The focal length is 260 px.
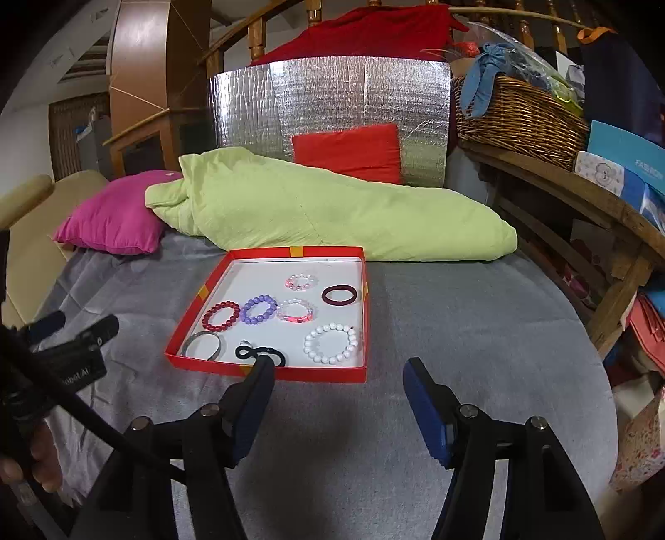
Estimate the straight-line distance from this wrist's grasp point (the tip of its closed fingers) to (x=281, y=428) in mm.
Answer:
158

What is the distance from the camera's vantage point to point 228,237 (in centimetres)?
50.0

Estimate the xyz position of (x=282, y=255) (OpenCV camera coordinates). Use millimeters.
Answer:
(-105, -71, 483)

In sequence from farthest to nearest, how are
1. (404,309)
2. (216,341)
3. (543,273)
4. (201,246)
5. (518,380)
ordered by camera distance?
1. (201,246)
2. (543,273)
3. (404,309)
4. (216,341)
5. (518,380)

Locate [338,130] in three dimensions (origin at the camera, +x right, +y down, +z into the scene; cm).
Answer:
(0.4, -64.6, 87.1)

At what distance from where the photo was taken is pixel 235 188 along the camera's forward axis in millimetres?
473

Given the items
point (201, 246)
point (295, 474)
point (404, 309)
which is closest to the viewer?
point (295, 474)

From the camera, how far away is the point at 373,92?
0.755 metres

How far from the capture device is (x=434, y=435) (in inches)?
2.84

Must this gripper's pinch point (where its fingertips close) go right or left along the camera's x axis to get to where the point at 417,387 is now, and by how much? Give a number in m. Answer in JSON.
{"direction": "right", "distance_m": 0.031}

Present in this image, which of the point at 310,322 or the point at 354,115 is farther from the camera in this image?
the point at 354,115

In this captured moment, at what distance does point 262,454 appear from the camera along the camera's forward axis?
20.9 centimetres

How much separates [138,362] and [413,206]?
56.1 cm

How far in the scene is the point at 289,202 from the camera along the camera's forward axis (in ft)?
1.546

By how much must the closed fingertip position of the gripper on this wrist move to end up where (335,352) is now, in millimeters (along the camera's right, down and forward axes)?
(-3, 37, 178)

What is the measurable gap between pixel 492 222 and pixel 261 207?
463mm

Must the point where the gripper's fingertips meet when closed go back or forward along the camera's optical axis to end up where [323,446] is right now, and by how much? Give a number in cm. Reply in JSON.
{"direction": "forward", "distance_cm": 8.8}

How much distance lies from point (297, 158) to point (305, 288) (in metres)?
0.742

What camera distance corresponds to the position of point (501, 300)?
383 millimetres

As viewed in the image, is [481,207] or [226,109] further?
[226,109]

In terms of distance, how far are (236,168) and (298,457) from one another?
0.598 m

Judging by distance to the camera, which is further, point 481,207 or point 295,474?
point 481,207

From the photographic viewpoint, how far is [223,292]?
1.372 feet

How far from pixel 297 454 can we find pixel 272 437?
0.032 meters

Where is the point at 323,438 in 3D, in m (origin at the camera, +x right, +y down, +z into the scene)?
(-0.013, 0.145, 0.224)

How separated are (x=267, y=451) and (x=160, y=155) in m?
1.104

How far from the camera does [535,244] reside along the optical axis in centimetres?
76.1
